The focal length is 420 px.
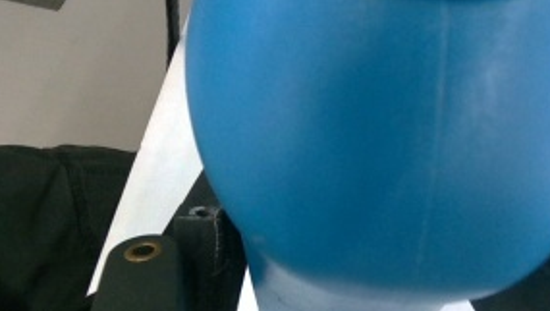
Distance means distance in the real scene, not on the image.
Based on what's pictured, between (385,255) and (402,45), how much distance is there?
0.085 ft

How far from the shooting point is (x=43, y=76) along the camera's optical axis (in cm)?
117.5

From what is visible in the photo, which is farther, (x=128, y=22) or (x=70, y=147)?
(x=128, y=22)

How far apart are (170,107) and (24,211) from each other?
17.3cm

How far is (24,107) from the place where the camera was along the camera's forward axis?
1.128m

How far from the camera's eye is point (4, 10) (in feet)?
4.219

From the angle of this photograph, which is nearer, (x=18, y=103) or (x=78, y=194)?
(x=78, y=194)

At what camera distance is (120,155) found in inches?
17.99

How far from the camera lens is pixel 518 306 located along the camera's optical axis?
7.4 centimetres

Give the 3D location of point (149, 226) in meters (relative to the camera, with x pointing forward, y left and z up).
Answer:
(0.291, 0.084, -0.048)

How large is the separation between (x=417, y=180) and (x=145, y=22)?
134.9 centimetres

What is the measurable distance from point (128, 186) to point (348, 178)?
279 mm

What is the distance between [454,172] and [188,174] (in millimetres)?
276

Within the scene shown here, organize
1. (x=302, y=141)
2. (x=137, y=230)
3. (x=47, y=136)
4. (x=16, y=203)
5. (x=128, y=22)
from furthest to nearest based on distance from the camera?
(x=128, y=22) → (x=47, y=136) → (x=16, y=203) → (x=137, y=230) → (x=302, y=141)

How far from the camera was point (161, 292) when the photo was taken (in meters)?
0.062

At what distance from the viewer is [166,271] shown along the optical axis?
6.6cm

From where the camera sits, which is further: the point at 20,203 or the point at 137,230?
the point at 20,203

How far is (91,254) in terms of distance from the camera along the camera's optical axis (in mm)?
405

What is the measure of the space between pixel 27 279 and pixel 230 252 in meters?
0.387

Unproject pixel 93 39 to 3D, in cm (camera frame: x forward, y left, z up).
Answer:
(123.9, 51.8, 33.3)

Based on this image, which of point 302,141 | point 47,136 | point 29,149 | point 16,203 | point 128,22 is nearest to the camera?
point 302,141

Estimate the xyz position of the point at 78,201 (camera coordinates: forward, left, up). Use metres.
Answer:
(0.407, 0.184, -0.044)

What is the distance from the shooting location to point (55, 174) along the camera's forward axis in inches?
16.20
